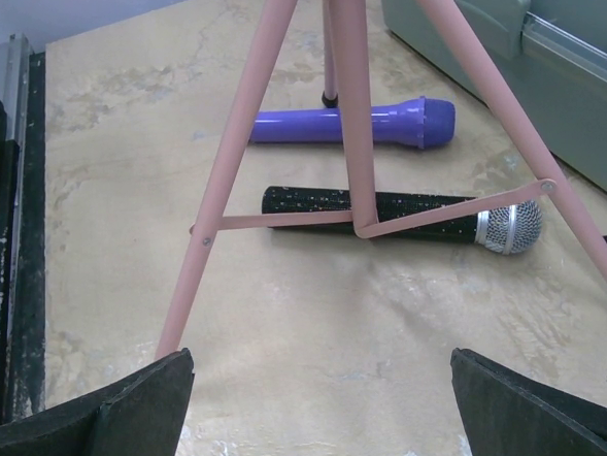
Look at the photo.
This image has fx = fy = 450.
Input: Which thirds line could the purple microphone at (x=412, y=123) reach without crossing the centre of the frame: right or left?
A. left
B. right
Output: B
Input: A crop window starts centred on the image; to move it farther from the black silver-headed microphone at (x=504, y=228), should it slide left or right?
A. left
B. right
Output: A
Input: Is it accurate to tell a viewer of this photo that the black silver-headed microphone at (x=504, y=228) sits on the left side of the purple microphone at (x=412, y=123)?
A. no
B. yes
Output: A
